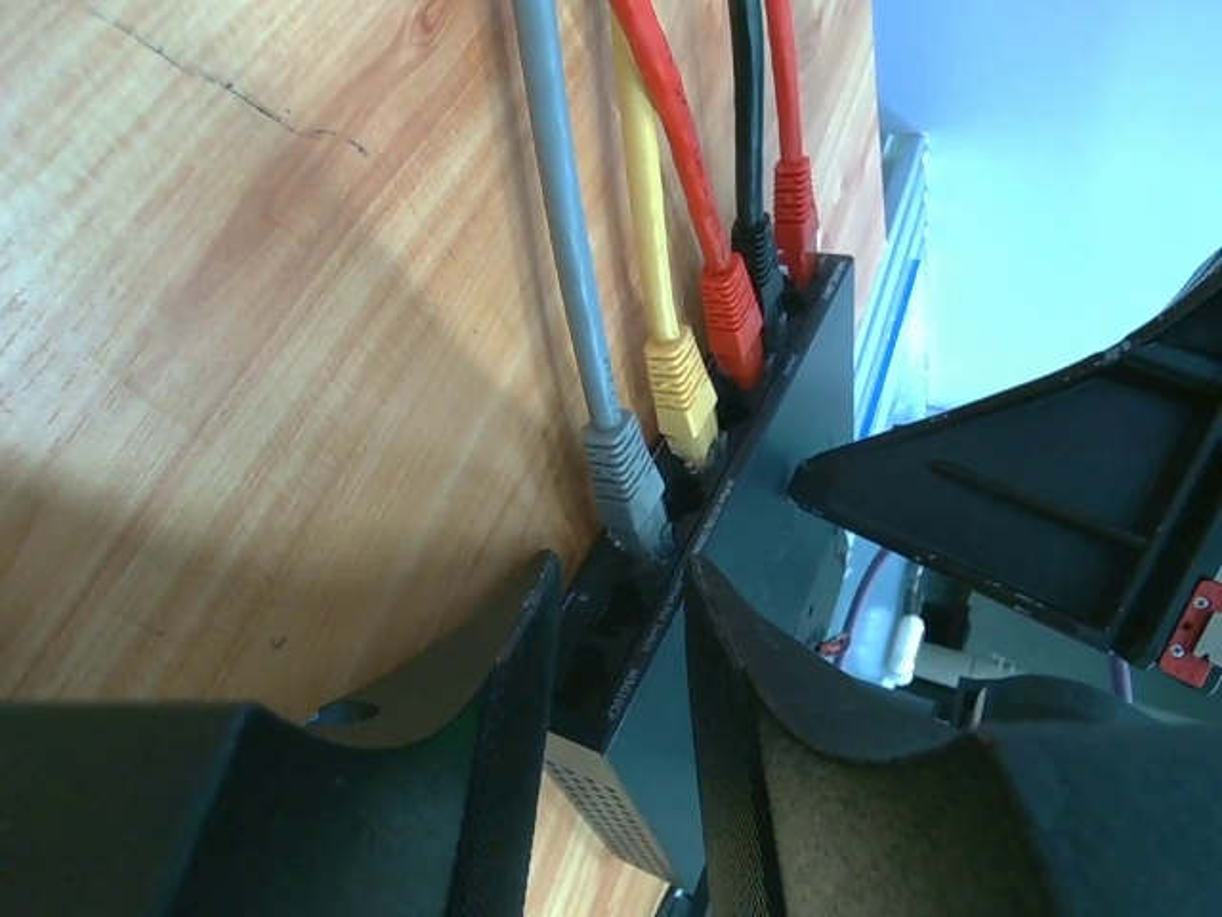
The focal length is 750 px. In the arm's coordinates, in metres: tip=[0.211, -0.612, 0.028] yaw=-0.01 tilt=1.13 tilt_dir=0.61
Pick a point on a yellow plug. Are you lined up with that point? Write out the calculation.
Yellow plug: pixel (678, 392)
Going straight down, the gripper lands at: (560, 551)
Offset right in the picture: about 0.023 m
Offset up in the picture: about 0.031 m
Picture right, in the arm's axes = (cos(yaw), sin(yaw)) = (cos(-0.01), sin(-0.01)) = (1.000, -0.010)
Picture up, in the arm's axes = (-sin(yaw), cos(yaw)) = (0.010, 1.000)
Move = offset right * picture right + offset up * picture up = 0.023 * (1.000, -0.010) + 0.031 * (0.010, 1.000) = (0.023, 0.031) m
New position = tip + move = (0.211, -0.612) + (0.023, 0.031) = (0.234, -0.581) m
Distance to move = sqrt(0.023^2 + 0.031^2) = 0.039 m
Lined up (within 0.02 m)? 0.039 >= 0.02, so no
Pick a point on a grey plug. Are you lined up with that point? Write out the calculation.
Grey plug: pixel (625, 480)
Going straight down, the gripper lands at: (560, 551)
Offset right in the picture: about 0.000 m
Offset up in the picture: about 0.019 m
Picture right, in the arm's axes = (cos(yaw), sin(yaw)) = (cos(-0.01), sin(-0.01)) = (1.000, -0.010)
Picture up, in the arm's axes = (-sin(yaw), cos(yaw)) = (0.010, 1.000)
Move = offset right * picture right + offset up * picture up = 0.000 * (1.000, -0.010) + 0.019 * (0.010, 1.000) = (0.000, 0.019) m
New position = tip + move = (0.211, -0.612) + (0.000, 0.019) = (0.211, -0.593) m
Distance to move = sqrt(0.000^2 + 0.019^2) = 0.019 m
Lined up (within 0.02 m)? 0.019 < 0.02, so yes
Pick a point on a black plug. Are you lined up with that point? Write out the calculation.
Black plug: pixel (758, 251)
Going straight down, the gripper lands at: (560, 551)
Offset right in the picture: about 0.058 m
Offset up in the picture: about 0.060 m
Picture right, in the arm's axes = (cos(yaw), sin(yaw)) = (cos(-0.01), sin(-0.01)) = (1.000, -0.010)
Picture up, in the arm's axes = (-sin(yaw), cos(yaw)) = (0.010, 1.000)
Move = offset right * picture right + offset up * picture up = 0.058 * (1.000, -0.010) + 0.060 * (0.010, 1.000) = (0.059, 0.059) m
New position = tip + move = (0.211, -0.612) + (0.059, 0.059) = (0.270, -0.553) m
Distance to move = sqrt(0.059^2 + 0.059^2) = 0.083 m
Lined up (within 0.02 m)? 0.083 >= 0.02, so no
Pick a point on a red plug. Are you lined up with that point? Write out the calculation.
Red plug: pixel (730, 316)
Going straight down, the gripper lands at: (560, 551)
Offset right in the picture: about 0.046 m
Offset up in the picture: about 0.045 m
Picture right, in the arm's axes = (cos(yaw), sin(yaw)) = (cos(-0.01), sin(-0.01)) = (1.000, -0.010)
Picture up, in the arm's axes = (-sin(yaw), cos(yaw)) = (0.010, 1.000)
Move = offset right * picture right + offset up * picture up = 0.046 * (1.000, -0.010) + 0.045 * (0.010, 1.000) = (0.046, 0.045) m
New position = tip + move = (0.211, -0.612) + (0.046, 0.045) = (0.257, -0.567) m
Distance to move = sqrt(0.046^2 + 0.045^2) = 0.064 m
Lined up (within 0.02 m)? 0.064 >= 0.02, so no
